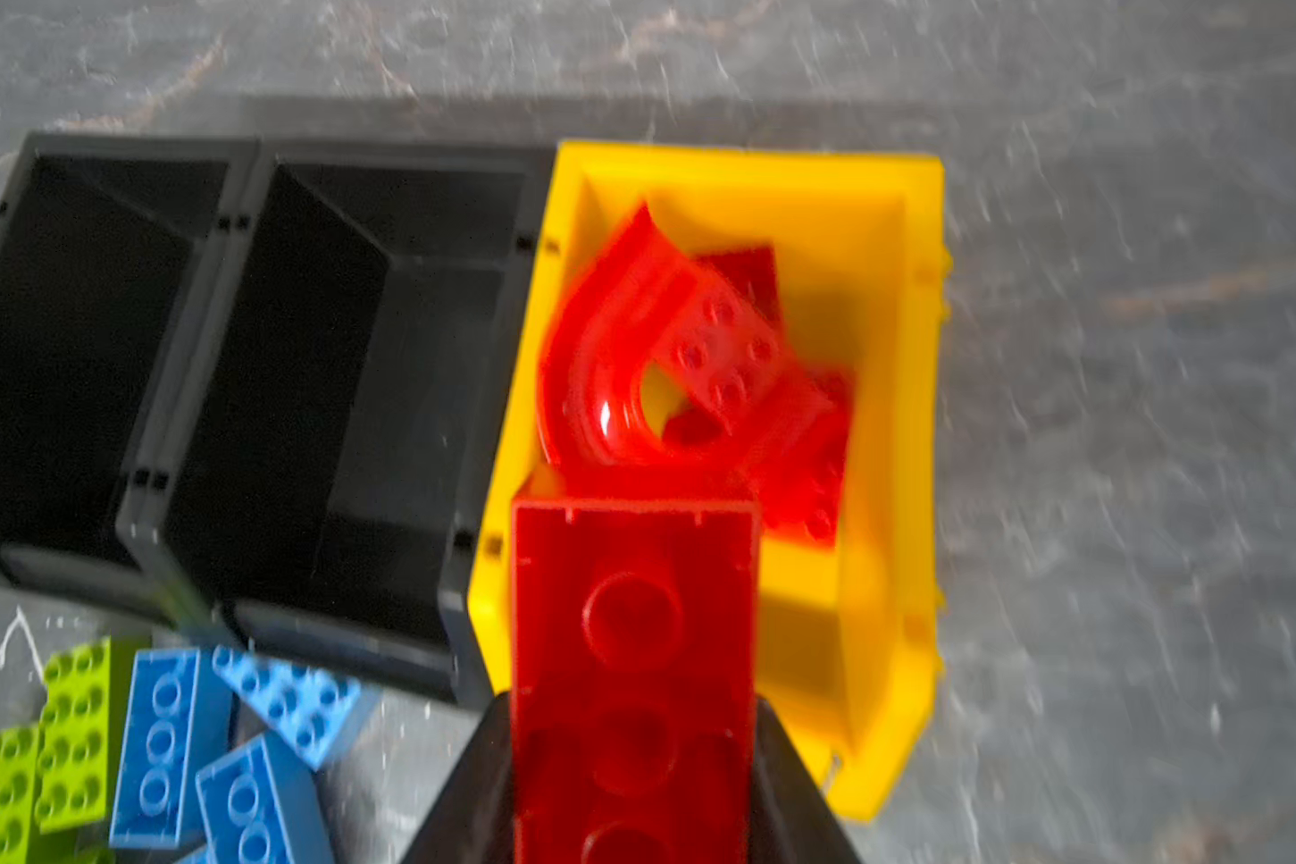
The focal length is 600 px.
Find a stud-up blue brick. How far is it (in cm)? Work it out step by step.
Pixel: (181, 703)
Opposite edges: (122, 744), (217, 757)
Size in pixels = √((217 - 122)² + (757 - 744)²) = 96 px
Actual size ≈ 3.9 cm
Depth = focal length × actual size / size in pixels = 600 × 3.9 / 96 = 24.4 cm
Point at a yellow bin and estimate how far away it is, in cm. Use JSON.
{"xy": [848, 212], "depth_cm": 18.9}
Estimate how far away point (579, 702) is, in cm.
7.3
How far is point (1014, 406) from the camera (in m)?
0.23
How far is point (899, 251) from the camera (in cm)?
17.4
